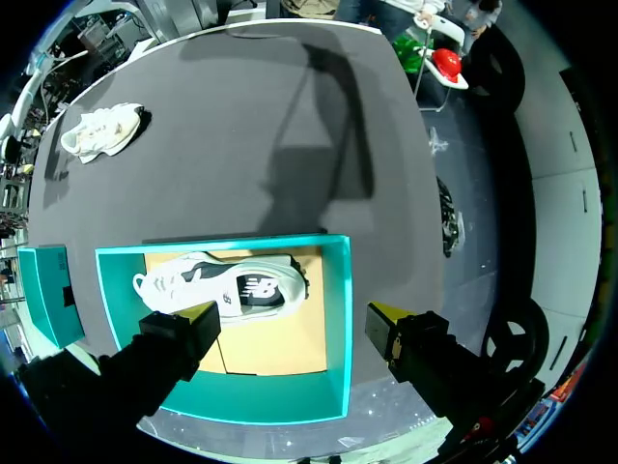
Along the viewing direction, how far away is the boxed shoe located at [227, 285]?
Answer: 24.7 centimeters
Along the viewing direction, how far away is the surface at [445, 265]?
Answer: 126.5 centimeters
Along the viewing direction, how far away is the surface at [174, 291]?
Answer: 25.6 centimeters
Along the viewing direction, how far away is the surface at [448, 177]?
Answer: 126.7 centimeters
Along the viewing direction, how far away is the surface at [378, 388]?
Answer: 103.9 centimeters
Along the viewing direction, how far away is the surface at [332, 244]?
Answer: 27.6 centimeters
